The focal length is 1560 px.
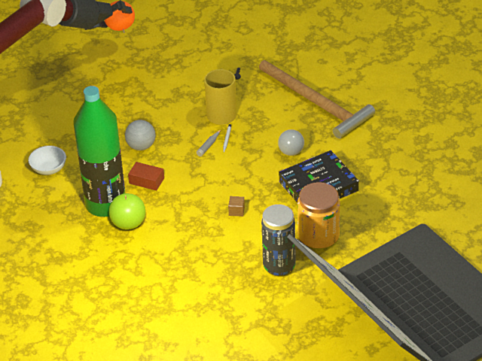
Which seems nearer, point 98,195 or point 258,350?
point 258,350

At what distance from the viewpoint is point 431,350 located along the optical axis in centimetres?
297.9

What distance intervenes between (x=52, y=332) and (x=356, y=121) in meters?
0.850

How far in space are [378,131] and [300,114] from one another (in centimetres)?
18.1

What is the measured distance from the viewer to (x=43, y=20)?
11.115ft

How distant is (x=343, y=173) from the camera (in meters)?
3.314

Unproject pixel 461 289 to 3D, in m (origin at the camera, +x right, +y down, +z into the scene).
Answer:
(0.435, 0.217, 3.089)

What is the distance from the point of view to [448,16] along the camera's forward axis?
3743 mm

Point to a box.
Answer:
(146, 176)

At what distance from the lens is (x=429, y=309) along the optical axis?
3.053 metres

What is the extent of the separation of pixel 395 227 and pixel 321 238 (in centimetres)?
16.9

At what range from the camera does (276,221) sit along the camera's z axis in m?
3.056

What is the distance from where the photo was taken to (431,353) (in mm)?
2973

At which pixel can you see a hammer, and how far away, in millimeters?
[321, 101], 3500 millimeters

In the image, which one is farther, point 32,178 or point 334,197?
point 32,178

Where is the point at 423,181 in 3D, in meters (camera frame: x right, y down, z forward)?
(0.389, 0.002, 3.334)

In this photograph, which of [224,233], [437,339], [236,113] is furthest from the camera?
[236,113]

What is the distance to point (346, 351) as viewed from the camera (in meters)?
3.000

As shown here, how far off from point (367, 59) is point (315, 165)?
41.4 centimetres
